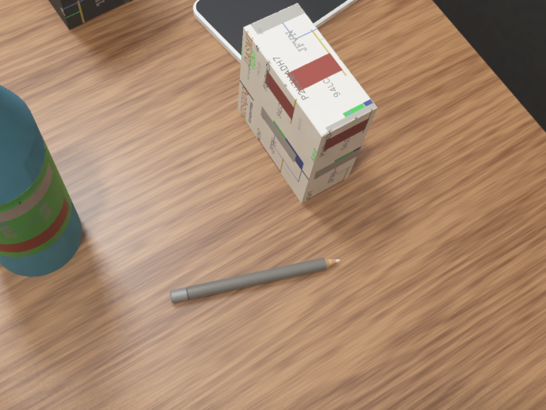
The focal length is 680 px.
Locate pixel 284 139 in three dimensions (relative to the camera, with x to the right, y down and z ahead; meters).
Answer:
(0.007, -0.044, 0.456)

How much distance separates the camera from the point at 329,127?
1.312 feet

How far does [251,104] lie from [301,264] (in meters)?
0.118

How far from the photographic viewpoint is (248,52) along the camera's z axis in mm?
437

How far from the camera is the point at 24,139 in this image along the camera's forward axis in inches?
13.01

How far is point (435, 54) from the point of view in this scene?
0.551 meters

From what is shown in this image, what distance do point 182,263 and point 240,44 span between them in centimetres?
18.1

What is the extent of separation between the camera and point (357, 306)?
461 millimetres

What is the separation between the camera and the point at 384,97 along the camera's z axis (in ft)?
1.739

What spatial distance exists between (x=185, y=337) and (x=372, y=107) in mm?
189

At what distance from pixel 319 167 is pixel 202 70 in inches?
5.64

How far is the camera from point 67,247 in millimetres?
440

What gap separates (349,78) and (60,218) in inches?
7.64

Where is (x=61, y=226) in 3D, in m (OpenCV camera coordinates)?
(-0.129, 0.013, 0.415)

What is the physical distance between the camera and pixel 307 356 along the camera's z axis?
0.445 metres

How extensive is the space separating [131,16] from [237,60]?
9.3 centimetres

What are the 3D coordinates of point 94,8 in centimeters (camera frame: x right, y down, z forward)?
(-13.9, -15.2, 52.7)

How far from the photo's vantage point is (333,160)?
44.6cm
